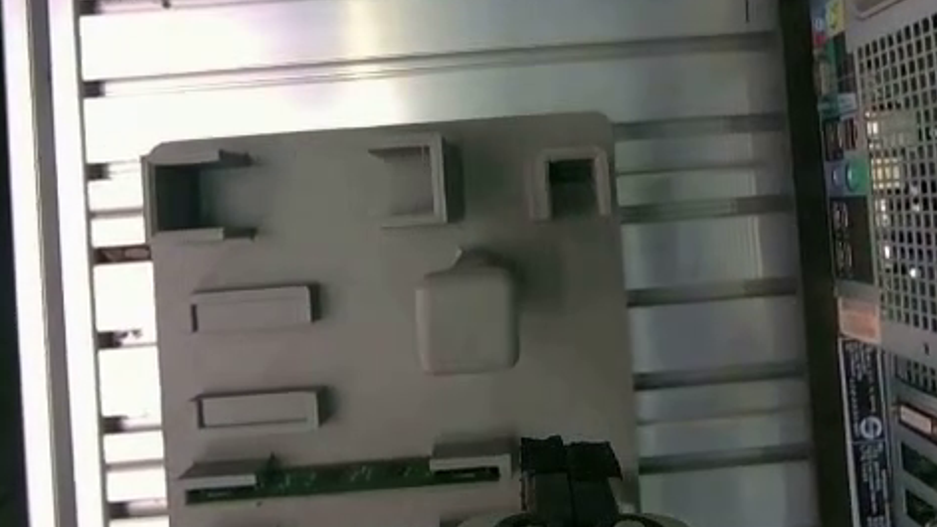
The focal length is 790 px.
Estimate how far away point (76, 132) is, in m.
0.372
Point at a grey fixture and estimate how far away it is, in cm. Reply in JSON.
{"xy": [343, 225], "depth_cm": 36.6}
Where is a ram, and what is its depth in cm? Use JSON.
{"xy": [374, 476], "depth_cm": 35.0}
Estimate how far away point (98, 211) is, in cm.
37.3
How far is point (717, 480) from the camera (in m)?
0.372
